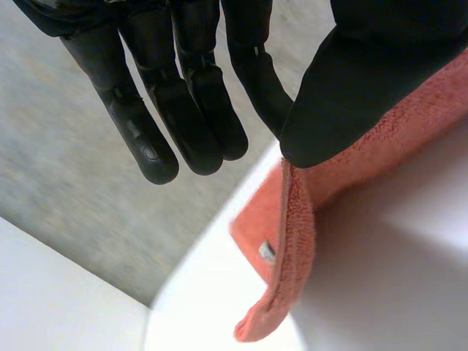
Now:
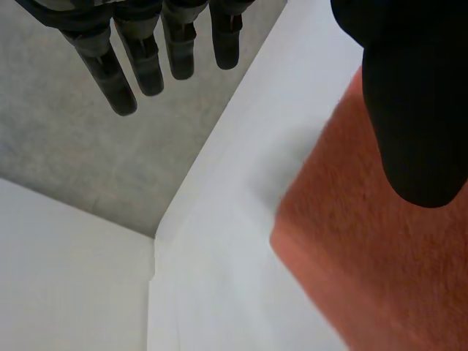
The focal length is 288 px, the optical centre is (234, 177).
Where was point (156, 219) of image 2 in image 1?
[156, 286]
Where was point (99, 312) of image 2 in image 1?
out of view
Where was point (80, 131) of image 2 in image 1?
[101, 193]
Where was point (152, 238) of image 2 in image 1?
[148, 307]
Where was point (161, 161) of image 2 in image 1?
[170, 230]
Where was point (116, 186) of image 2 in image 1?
[123, 249]
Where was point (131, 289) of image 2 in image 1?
out of view
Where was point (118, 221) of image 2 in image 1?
[117, 284]
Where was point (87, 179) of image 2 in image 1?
[97, 238]
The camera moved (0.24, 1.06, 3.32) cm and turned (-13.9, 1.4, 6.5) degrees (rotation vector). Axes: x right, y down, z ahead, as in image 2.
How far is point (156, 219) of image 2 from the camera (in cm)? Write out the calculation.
In image 1: (156, 286)
Lens distortion: small
Without the rotation = (156, 286) rotated by (13.9, -1.4, -6.5) degrees = (162, 220)
Shift in x = 162 - 156 = 6 px, too small to triangulate
Depth by eye ≈ 62.3 cm
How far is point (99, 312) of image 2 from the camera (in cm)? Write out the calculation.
In image 1: out of view, so can't triangulate
Depth by eye ≈ 38.1 cm
